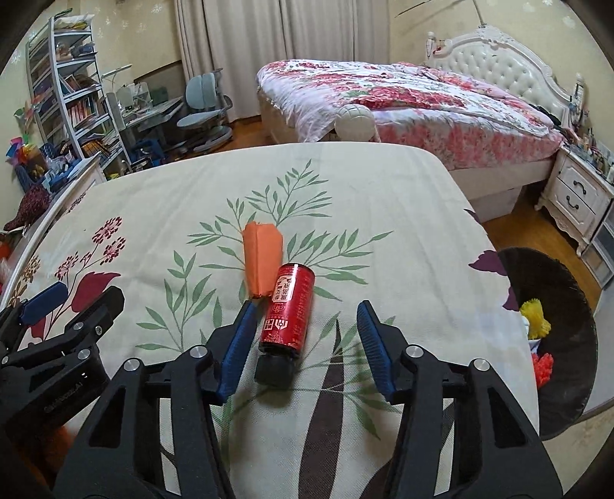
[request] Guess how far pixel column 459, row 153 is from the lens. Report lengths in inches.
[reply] Around 24.7 in.
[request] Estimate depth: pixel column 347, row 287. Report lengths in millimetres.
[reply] Around 154 mm.
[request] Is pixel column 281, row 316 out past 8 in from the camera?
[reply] No.
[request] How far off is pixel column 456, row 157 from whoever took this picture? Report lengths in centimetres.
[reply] Around 63.7 cm.
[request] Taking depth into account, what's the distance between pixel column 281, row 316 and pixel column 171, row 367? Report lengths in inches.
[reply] Around 2.5 in.
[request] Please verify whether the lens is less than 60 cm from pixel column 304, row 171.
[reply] Yes.
